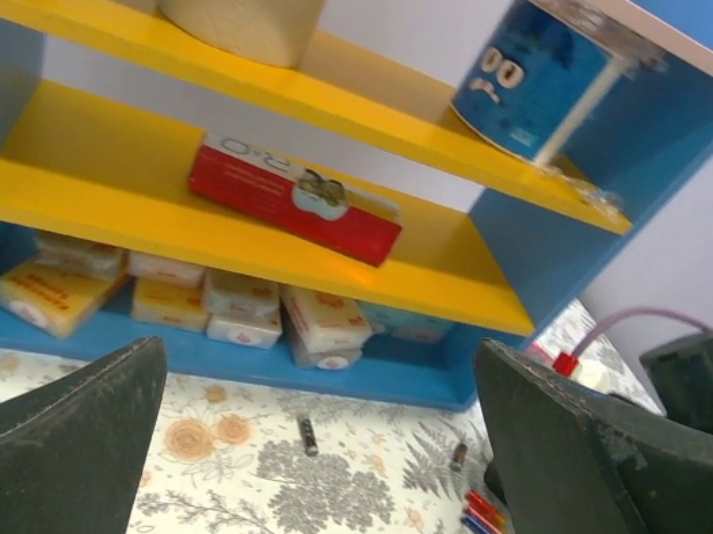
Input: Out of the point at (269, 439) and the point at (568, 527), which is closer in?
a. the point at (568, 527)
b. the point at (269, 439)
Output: a
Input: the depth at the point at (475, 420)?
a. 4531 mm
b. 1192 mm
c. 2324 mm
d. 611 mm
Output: d
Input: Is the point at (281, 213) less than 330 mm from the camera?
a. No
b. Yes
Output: a
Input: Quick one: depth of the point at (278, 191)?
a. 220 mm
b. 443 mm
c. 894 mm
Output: b
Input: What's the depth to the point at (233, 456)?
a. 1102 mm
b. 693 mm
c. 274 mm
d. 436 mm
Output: d
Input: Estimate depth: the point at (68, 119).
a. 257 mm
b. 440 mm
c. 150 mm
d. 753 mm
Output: b
